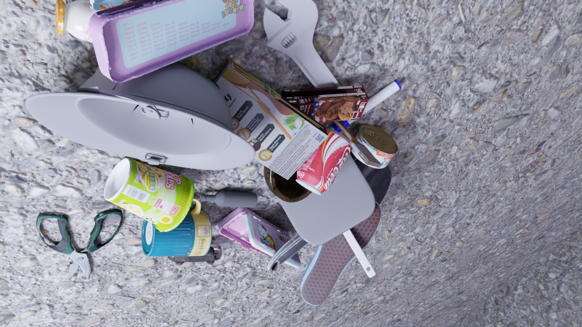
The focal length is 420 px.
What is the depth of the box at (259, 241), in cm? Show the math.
Edges: (218, 221), (300, 265)
Physical size ≈ 19.7 cm
Size in the image = √((300 − 218)² + (265 − 221)²) = 93 px
Distance from the camera = focal length × physical size / size in the image = 420 × 19.7 / 93 = 89.0 cm
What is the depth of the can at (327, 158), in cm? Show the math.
Edges: (341, 135), (306, 188)
Physical size ≈ 11.1 cm
Size in the image = √((341 − 306)² + (188 − 135)²) = 64 px
Distance from the camera = focal length × physical size / size in the image = 420 × 11.1 / 64 = 72.8 cm
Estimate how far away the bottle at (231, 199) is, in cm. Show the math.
Edges: (197, 196), (257, 201)
Physical size ≈ 11.3 cm
Size in the image = √((257 − 197)² + (201 − 196)²) = 60 px
Distance from the camera = focal length × physical size / size in the image = 420 × 11.3 / 60 = 79.1 cm
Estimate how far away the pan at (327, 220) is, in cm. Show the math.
Edges: (265, 175), (391, 175)
Physical size ≈ 26.4 cm
Size in the image = 391 − 265 = 126 px
Distance from the camera = focal length × physical size / size in the image = 420 × 26.4 / 126 = 88.0 cm
